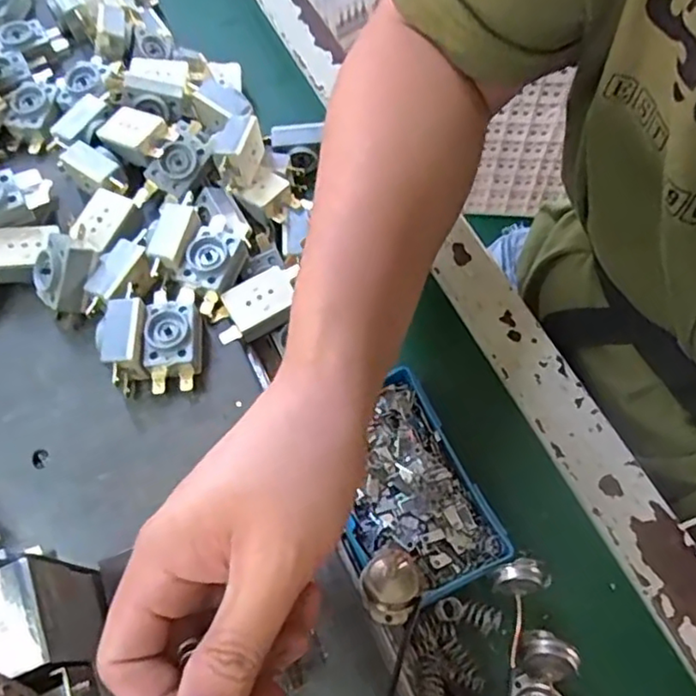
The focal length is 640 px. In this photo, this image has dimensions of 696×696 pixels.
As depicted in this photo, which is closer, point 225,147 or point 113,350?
point 113,350

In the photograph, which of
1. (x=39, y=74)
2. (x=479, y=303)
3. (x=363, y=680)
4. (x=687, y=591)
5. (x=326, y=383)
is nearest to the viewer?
(x=326, y=383)

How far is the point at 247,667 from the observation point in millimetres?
191

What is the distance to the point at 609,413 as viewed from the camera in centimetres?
37.7

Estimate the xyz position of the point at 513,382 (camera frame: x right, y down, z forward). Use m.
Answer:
(0.097, 0.020, 0.376)

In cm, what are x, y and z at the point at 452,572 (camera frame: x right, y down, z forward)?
(5.2, 11.2, 32.2)

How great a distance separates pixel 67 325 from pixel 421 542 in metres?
0.229

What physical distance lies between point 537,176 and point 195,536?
17.89 inches

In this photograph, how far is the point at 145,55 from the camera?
44.6 centimetres

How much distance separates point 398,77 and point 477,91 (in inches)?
1.77

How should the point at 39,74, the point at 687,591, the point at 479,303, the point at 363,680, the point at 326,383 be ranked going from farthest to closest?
1. the point at 39,74
2. the point at 479,303
3. the point at 687,591
4. the point at 363,680
5. the point at 326,383

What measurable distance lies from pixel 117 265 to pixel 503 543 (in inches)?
9.88

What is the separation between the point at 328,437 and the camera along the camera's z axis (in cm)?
21.9

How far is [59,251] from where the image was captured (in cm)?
34.2

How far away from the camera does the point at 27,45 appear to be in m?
0.440

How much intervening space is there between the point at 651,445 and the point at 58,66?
1.518 ft

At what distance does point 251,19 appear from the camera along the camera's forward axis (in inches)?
20.65

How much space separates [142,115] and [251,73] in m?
0.117

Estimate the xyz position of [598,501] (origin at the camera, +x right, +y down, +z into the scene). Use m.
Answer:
(0.134, 0.082, 0.343)

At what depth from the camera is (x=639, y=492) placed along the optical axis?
34.4 centimetres

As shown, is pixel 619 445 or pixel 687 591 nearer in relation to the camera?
pixel 687 591

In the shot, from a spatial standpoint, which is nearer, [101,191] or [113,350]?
[113,350]

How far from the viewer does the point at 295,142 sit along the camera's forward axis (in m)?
0.432
